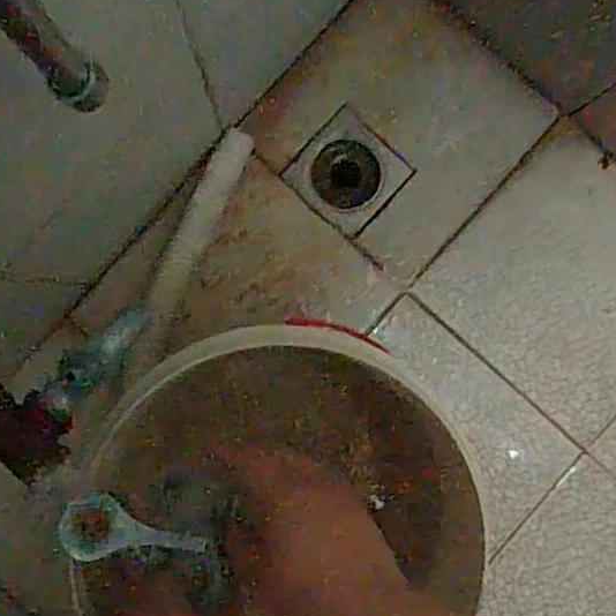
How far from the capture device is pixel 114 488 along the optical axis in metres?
0.341

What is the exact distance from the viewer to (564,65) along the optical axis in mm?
656

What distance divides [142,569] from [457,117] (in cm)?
54.4

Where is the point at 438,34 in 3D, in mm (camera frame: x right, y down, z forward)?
(135, -282, 670)

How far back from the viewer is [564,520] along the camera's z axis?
69.2 centimetres

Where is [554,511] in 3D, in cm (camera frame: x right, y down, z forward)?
(26.1, 21.6, 69.2)

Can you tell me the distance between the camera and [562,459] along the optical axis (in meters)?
0.688

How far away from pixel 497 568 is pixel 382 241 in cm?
36.8

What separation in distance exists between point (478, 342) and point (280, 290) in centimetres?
21.6

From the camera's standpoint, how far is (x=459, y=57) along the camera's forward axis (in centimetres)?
67.4

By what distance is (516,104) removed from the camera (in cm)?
68.1

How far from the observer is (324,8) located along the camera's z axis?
659mm

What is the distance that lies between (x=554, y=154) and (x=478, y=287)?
16.1cm

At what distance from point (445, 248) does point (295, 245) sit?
163 millimetres

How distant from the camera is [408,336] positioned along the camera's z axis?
2.278 ft

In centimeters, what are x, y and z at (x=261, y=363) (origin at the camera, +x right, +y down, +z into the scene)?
(-2.8, 3.4, 39.8)

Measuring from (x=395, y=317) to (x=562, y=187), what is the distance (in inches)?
8.84

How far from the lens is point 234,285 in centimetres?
65.6
